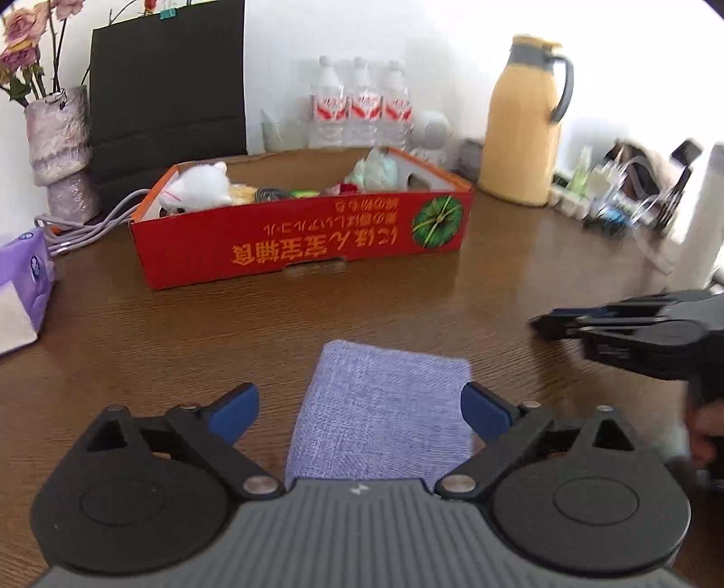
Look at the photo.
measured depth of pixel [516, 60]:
0.419 meters.
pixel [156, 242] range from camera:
0.241 meters.
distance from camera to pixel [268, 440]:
0.167 meters.
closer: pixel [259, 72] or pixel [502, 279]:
Pixel [502, 279].
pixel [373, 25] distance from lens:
0.464 meters.
